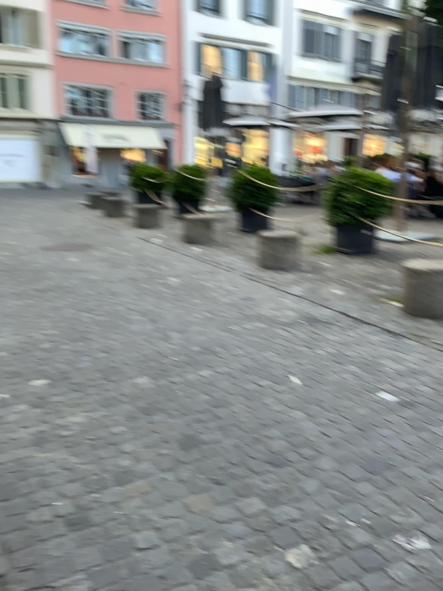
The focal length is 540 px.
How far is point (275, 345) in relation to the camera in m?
3.82

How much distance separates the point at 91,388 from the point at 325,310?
243cm

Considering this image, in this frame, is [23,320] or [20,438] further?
[23,320]

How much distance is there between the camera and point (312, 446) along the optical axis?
8.10 feet

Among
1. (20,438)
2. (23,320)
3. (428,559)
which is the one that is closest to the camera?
(428,559)

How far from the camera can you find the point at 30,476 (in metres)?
2.28

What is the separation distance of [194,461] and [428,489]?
37.9 inches

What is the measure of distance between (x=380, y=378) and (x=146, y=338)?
168cm

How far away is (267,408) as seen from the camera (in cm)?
285

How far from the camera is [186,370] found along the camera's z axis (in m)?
3.37

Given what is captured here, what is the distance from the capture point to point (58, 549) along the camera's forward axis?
1.86 metres

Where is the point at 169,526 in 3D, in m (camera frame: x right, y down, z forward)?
(-0.19, 0.83, 1.95)

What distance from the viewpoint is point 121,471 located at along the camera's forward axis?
2298 millimetres

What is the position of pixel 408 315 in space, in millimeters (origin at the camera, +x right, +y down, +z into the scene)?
(1639, 174, 4727)

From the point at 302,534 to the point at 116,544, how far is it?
2.12 ft

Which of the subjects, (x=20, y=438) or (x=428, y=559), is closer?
(x=428, y=559)

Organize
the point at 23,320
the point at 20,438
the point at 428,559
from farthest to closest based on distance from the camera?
the point at 23,320 > the point at 20,438 > the point at 428,559

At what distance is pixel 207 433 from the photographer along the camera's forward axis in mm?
2597

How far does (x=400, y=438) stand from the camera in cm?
255

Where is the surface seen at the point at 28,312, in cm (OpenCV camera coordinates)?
(-165, 15, 461)

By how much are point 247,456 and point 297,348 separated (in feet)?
4.86

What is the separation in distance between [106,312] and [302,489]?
2.84 m
